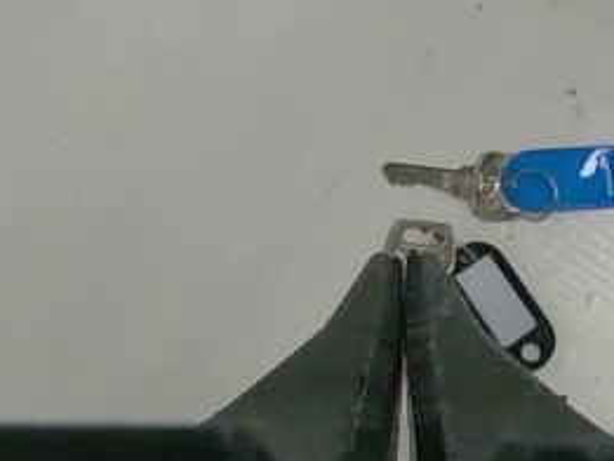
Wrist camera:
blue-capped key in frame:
YES.
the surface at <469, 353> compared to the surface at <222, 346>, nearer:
The surface at <469, 353>.
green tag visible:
NO.
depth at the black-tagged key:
0.312 m.
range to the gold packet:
Can't see any gold packet.
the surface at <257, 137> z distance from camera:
0.345 m.
